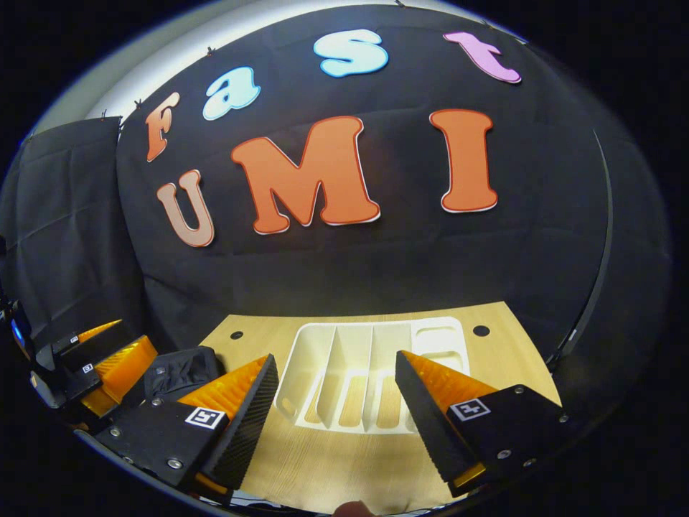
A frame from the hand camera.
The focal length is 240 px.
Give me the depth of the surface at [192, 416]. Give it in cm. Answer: 5.5 cm
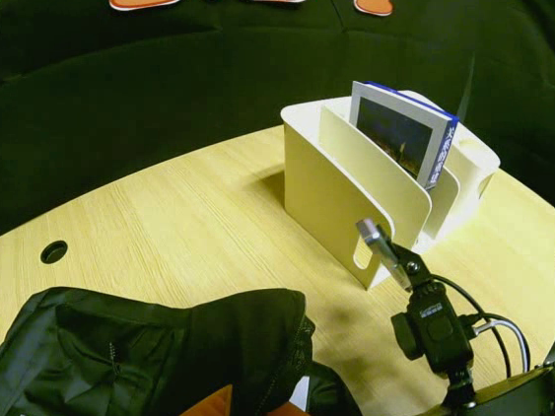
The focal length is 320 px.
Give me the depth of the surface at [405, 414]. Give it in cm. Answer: 28.2 cm
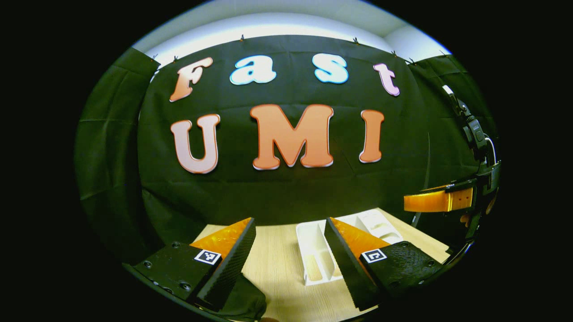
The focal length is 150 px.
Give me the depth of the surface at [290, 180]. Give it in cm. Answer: 68.3 cm
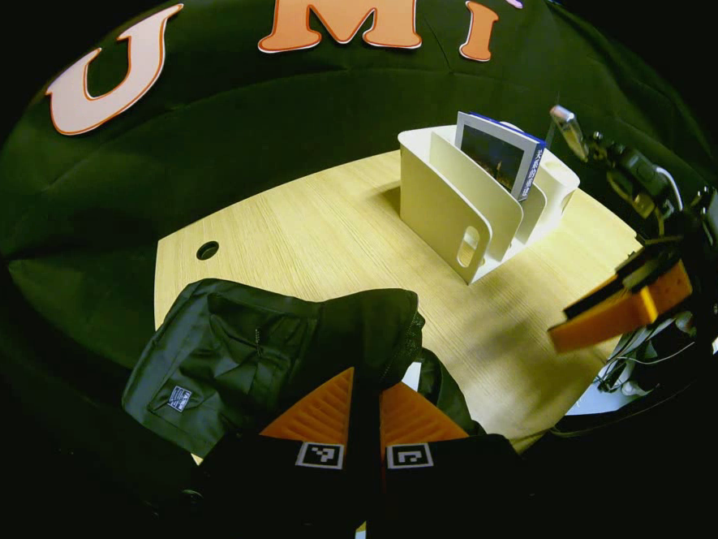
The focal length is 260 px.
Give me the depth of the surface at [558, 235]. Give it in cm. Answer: 48.5 cm
